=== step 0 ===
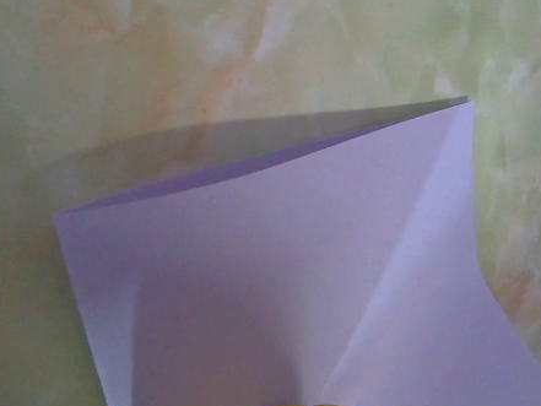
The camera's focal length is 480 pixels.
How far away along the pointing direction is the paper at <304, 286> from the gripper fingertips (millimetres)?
7

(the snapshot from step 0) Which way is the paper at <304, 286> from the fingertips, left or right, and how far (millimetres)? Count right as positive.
-1

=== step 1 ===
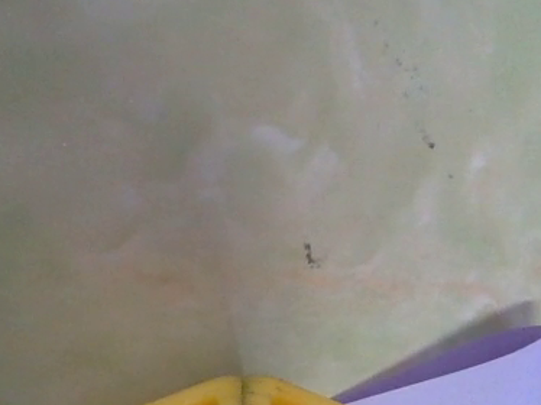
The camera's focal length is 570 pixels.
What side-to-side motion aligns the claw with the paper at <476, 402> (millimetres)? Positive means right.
+51

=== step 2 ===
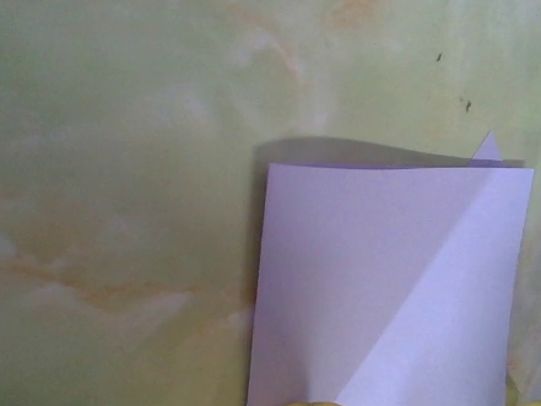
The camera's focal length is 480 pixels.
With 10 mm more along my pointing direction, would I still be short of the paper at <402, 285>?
Yes

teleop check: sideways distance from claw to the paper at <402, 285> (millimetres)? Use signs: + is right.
+21

